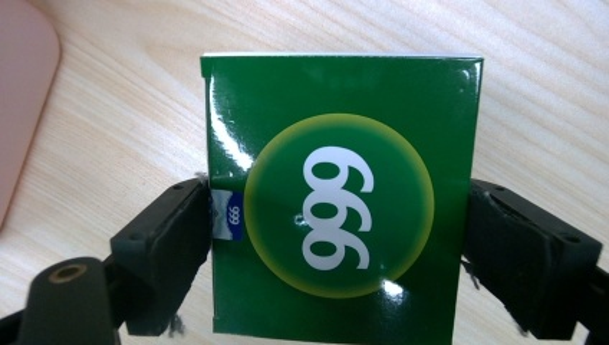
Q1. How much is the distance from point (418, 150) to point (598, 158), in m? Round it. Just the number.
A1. 0.14

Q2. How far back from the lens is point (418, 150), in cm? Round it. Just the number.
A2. 8

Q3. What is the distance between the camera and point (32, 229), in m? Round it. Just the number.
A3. 0.18

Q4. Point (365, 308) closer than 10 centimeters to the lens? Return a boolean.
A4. true

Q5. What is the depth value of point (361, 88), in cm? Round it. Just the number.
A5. 7

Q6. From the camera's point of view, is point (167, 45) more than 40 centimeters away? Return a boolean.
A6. false

